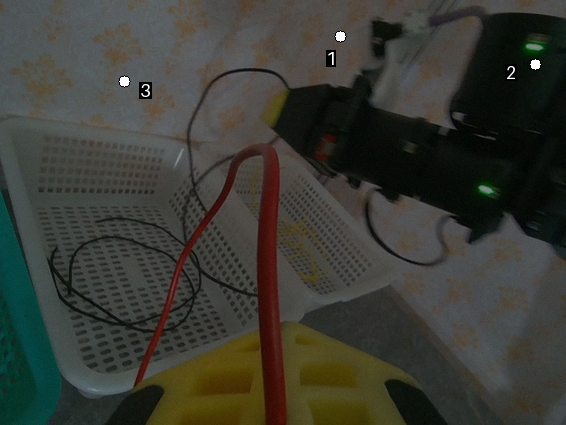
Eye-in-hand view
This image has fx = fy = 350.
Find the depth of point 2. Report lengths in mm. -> 192 mm
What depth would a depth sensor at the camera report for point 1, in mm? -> 624 mm
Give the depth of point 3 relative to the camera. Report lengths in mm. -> 454 mm
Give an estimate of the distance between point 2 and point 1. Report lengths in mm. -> 493 mm
